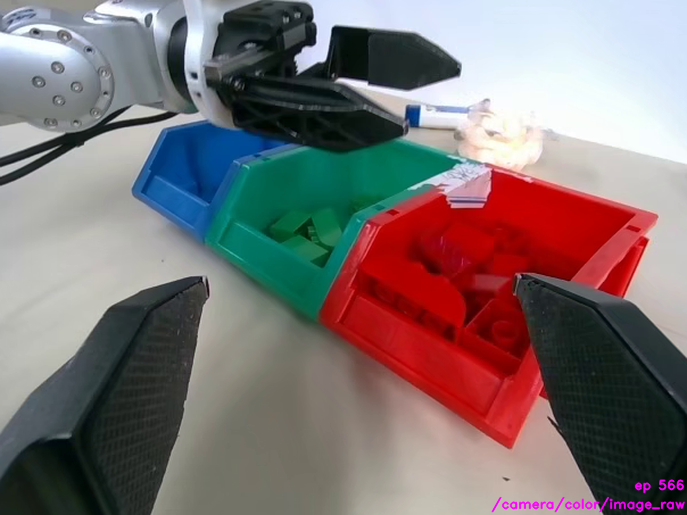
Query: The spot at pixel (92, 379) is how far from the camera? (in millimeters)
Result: From the lens, the spot at pixel (92, 379) is about 61 mm away.
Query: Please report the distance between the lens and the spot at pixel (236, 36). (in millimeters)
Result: The camera sees the spot at pixel (236, 36) at a depth of 211 mm.
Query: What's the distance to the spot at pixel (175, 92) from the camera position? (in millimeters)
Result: Relative to the camera, the spot at pixel (175, 92) sits at a depth of 245 mm.
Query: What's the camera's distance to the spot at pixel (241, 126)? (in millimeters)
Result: From where the picture was taken, the spot at pixel (241, 126) is about 211 mm away.
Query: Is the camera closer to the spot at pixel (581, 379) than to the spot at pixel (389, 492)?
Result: Yes.
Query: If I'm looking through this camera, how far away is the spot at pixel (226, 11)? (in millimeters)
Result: The spot at pixel (226, 11) appears at a camera distance of 214 mm.
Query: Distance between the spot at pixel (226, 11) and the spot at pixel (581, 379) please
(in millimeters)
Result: In the real scene, the spot at pixel (226, 11) and the spot at pixel (581, 379) are separated by 218 mm, point to point.
